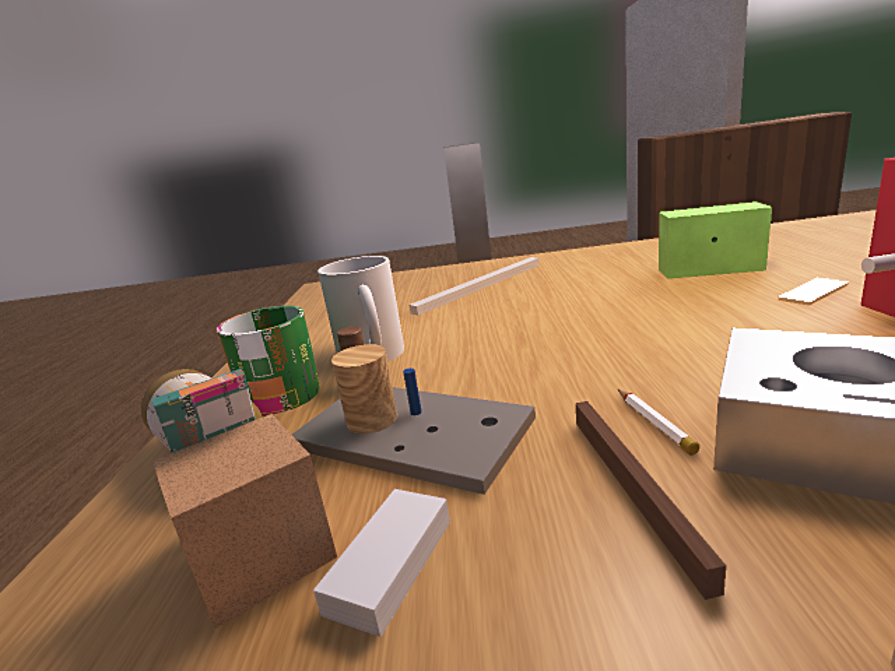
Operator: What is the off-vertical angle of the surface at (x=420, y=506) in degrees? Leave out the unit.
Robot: 90
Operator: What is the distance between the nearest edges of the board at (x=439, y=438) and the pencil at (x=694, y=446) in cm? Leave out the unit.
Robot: 6.4
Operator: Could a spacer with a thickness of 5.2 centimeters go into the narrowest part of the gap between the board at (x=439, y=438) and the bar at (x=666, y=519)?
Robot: No.
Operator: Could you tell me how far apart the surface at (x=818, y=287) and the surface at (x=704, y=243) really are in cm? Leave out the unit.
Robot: 12.6
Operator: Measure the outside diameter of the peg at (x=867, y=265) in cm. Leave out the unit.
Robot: 1.3
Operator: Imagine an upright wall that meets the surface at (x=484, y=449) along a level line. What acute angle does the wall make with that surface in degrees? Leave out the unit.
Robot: 90
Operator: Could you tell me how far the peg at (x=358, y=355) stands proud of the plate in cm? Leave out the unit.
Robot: 5.2
